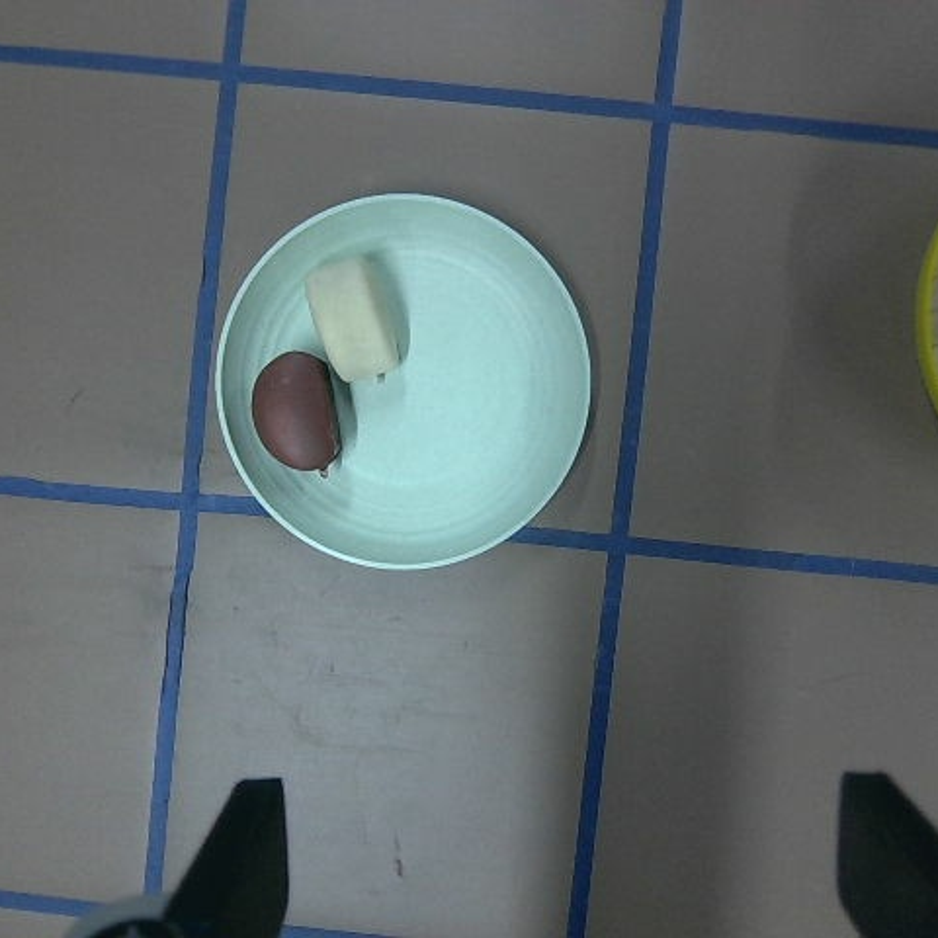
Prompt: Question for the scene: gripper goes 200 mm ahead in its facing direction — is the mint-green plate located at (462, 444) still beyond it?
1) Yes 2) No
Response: 1

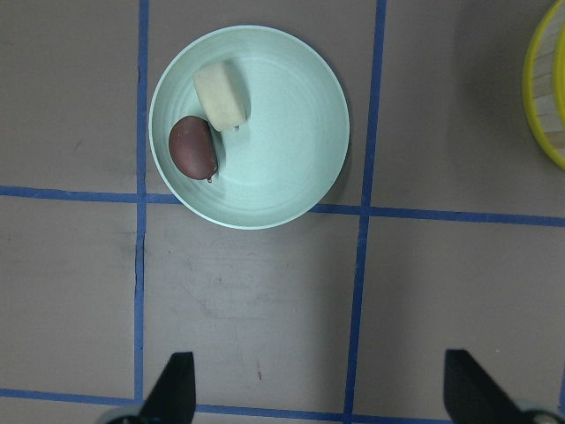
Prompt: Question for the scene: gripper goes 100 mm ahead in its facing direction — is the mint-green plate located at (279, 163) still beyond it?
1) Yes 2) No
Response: 1

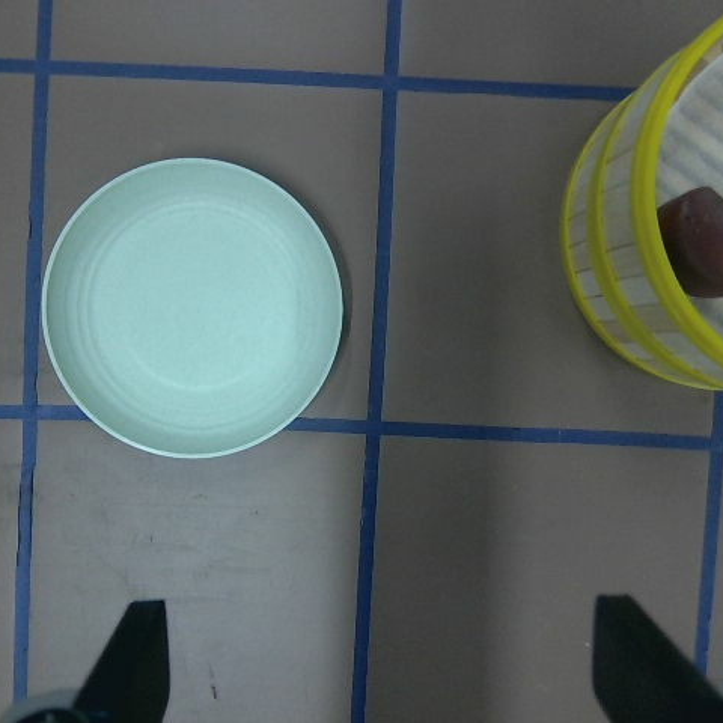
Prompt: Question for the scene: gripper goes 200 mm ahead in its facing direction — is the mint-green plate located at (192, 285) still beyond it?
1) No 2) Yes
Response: 2

